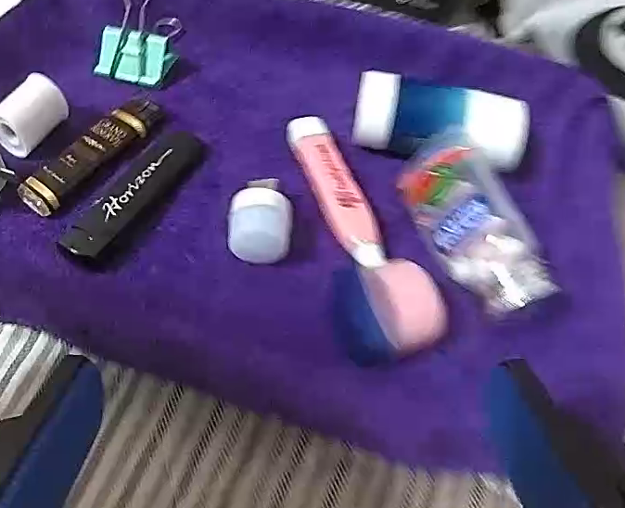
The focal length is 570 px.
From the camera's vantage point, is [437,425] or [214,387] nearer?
[437,425]

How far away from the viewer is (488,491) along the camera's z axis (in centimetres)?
17.9

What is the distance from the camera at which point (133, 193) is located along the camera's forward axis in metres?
0.227

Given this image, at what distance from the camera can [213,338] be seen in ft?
0.557

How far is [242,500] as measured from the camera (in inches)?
6.90

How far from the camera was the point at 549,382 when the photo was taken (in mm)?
187

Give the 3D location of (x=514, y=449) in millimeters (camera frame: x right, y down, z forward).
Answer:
(37, 36, 96)

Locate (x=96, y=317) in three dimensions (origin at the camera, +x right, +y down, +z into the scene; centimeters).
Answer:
(-6.9, 2.1, 17.4)

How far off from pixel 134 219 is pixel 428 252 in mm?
121

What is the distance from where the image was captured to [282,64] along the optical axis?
0.300m

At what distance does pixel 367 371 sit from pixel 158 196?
11.3cm

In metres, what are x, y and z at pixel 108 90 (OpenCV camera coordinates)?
(-0.108, -0.086, 0.281)

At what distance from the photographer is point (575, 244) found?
21.8 cm

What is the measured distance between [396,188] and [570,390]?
0.120 meters

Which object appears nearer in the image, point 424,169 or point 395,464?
point 395,464

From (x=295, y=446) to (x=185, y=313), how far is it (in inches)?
2.53

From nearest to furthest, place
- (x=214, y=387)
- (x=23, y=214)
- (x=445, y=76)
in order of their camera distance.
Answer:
(x=214, y=387)
(x=23, y=214)
(x=445, y=76)

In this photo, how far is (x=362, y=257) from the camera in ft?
0.713

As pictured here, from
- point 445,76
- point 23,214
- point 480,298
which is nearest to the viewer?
point 480,298

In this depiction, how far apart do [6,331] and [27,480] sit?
14.7 cm

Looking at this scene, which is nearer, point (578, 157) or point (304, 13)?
point (578, 157)

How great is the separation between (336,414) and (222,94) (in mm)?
183

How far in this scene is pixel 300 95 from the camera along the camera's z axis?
287 mm
